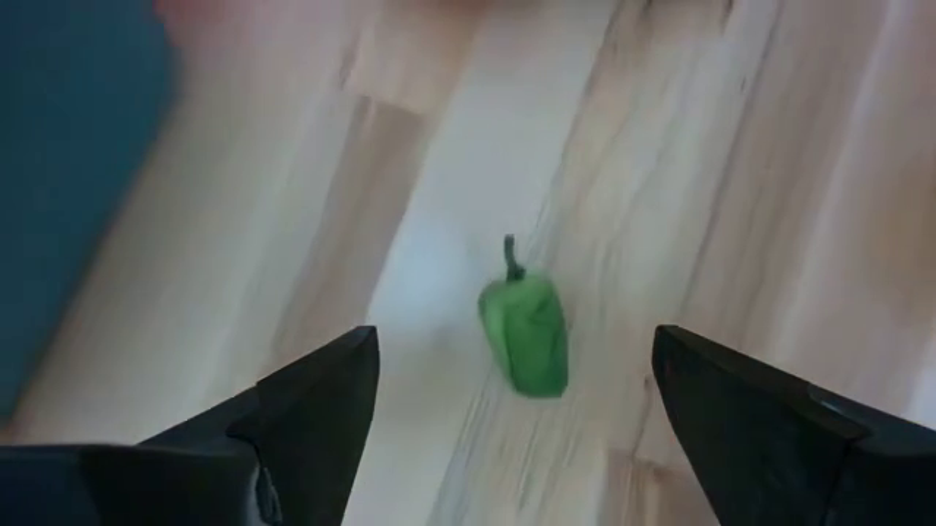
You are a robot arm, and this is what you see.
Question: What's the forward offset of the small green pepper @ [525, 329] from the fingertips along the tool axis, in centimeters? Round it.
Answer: 3

